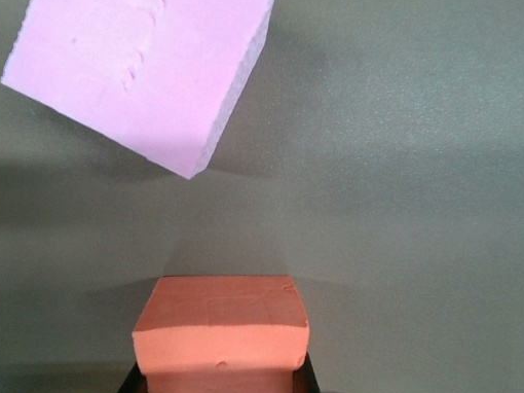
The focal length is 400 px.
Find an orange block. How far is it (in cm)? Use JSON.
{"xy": [221, 340], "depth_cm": 13.1}
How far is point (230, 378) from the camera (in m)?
0.13
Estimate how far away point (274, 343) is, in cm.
13.3
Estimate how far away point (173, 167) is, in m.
0.12
